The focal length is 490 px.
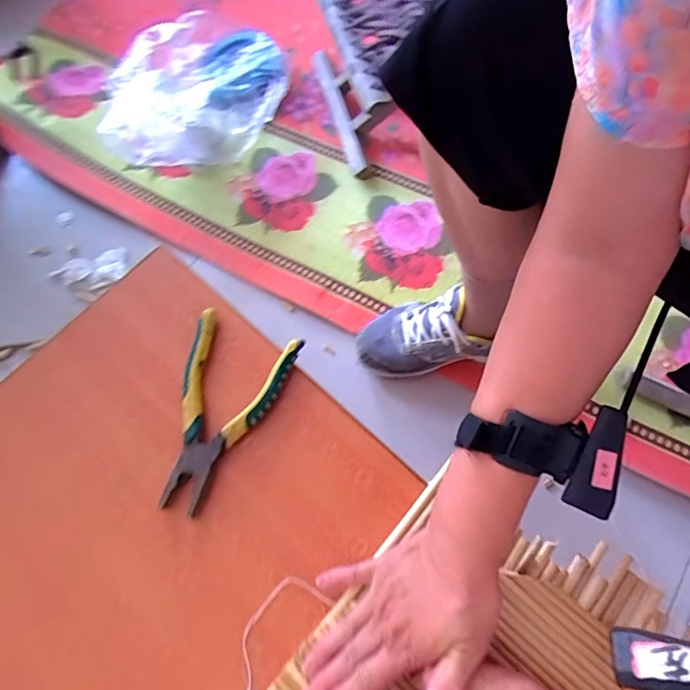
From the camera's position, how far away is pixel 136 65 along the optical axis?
0.778 metres

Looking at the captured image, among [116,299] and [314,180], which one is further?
[314,180]

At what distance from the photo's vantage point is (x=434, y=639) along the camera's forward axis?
0.320 m

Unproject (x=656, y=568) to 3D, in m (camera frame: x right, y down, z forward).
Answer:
(0.380, 0.273, 0.596)

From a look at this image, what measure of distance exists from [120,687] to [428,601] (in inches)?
10.41

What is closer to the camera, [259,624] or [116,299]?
[259,624]

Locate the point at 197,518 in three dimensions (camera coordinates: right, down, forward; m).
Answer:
(-0.128, 0.150, 0.424)

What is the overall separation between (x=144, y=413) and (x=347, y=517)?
215 mm

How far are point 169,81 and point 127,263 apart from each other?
300 millimetres

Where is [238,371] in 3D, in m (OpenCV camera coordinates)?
(-0.103, 0.026, 0.476)

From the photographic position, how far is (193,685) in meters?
0.388

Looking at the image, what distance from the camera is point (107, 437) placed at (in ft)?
1.520

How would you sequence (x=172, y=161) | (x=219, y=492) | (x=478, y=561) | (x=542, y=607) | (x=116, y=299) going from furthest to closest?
(x=172, y=161) > (x=116, y=299) > (x=219, y=492) > (x=542, y=607) > (x=478, y=561)

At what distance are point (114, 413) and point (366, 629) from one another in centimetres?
29.6

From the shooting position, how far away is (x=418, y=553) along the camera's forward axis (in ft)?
1.165

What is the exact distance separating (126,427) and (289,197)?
0.474 meters

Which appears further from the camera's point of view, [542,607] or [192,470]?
[192,470]

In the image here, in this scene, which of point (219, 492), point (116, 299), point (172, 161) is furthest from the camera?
point (172, 161)

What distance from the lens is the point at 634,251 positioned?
0.286m

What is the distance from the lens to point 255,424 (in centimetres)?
44.9

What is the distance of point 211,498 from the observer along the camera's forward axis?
430 millimetres

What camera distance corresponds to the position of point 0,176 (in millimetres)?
789

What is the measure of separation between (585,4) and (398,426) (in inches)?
20.55
